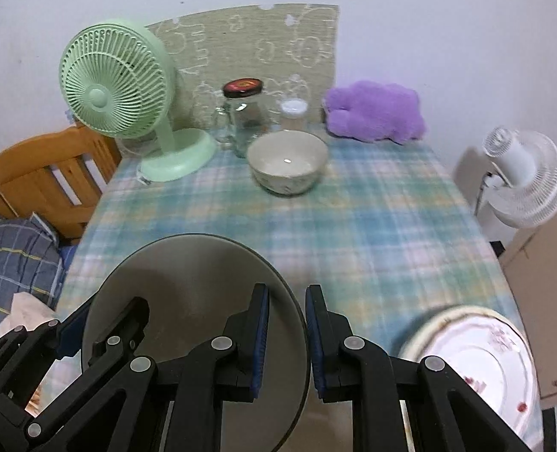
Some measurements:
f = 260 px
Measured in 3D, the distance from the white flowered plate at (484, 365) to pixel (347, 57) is 0.587 metres.
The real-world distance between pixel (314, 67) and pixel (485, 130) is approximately 0.552 metres.
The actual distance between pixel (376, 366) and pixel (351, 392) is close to 0.011 metres.
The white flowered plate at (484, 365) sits 0.200 metres from the camera.
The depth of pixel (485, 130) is 0.569 metres.
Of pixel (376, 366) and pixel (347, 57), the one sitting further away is pixel (347, 57).
